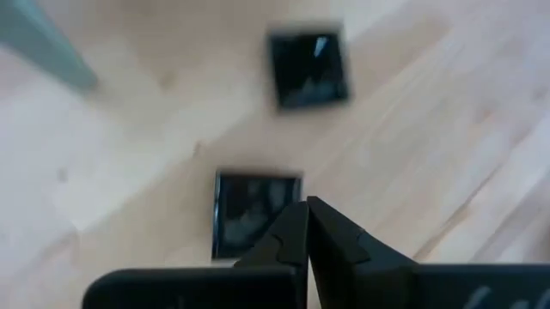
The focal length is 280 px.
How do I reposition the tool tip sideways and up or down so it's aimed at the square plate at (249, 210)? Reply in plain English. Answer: 3 centimetres left and 5 centimetres down to line up with the square plate.
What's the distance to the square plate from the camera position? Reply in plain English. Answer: Its depth is about 19 centimetres.
